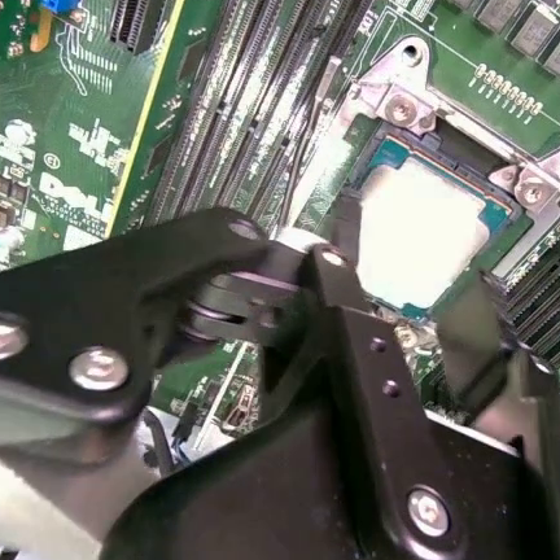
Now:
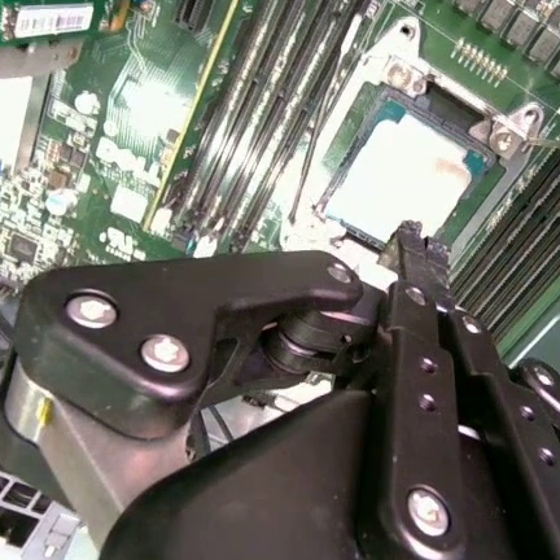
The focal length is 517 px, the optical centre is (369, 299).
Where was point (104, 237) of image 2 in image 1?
hidden
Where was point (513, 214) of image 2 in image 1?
[540, 272]
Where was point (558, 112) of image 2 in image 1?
out of view
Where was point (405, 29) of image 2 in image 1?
[410, 48]
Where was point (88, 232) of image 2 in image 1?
hidden
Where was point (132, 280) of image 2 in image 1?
on the gripper
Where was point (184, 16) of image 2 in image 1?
[121, 34]
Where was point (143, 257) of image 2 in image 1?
hidden
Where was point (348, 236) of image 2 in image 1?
hidden
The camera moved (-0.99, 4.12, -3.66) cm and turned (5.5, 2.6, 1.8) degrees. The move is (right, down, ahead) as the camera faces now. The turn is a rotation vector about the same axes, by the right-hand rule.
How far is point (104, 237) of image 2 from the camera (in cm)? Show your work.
Same point in image 1: hidden, so can't triangulate
Depth by eye ≈ 22.6 cm
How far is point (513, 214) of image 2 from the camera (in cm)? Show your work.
Same point in image 1: (540, 272)
Lens distortion: small
Corrected for the turn = (540, 272) rotated by (-5.5, -2.6, -1.8) degrees = (514, 317)
Disparity in y = 317 - 214 = 103 px
Pixels from centre = 317 - 299 = 18 px
Depth = (focal length * move down - pixels from centre * move ahead) / disparity = (517 * 4.12 - 18 * (-3.66)) / 103 = (2130.04 - (-65.88)) / 103 = 2195.92 / 103 = 21.3 cm
